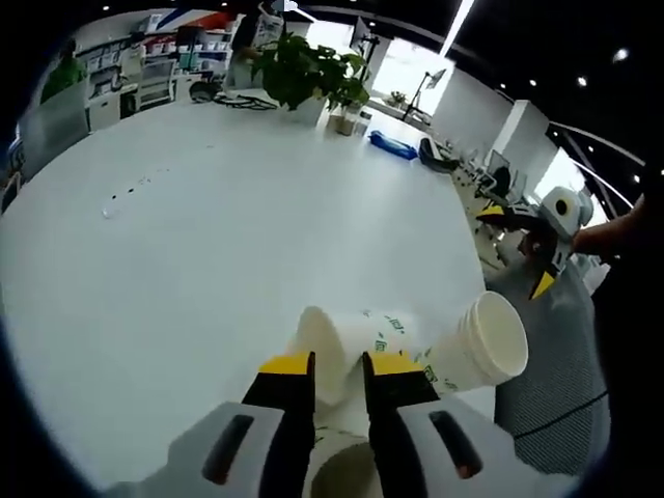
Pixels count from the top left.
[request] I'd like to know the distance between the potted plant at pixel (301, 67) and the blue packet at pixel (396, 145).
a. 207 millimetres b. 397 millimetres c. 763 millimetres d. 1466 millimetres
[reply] b
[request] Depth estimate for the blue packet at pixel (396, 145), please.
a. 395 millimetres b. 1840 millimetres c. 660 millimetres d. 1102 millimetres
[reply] c
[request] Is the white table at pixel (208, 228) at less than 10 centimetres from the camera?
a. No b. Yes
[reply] a
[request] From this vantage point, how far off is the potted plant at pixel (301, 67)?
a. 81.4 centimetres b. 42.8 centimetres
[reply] b
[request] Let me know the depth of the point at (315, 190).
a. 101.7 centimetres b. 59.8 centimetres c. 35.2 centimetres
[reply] c
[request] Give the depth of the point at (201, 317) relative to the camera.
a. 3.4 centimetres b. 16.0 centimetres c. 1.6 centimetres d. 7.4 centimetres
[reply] b
